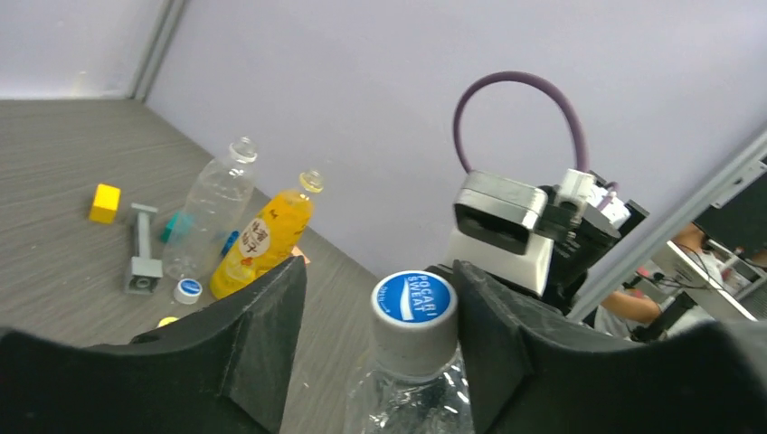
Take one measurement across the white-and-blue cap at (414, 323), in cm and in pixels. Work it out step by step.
Real size ≈ 3.6 cm
Opposite edges: (414, 270), (414, 376)
Size in the image = 376 − 270 = 106 px
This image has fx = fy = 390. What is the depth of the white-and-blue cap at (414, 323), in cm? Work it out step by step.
Distance = focal length × real size / size in the image = 390 × 3.6 / 106 = 13.2 cm
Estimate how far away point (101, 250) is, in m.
0.474
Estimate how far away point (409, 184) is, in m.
0.784
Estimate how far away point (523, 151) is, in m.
0.724
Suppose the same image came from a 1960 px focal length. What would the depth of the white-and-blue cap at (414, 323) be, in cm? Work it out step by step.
Distance = focal length × real size / size in the image = 1960 × 3.6 / 106 = 66.6 cm
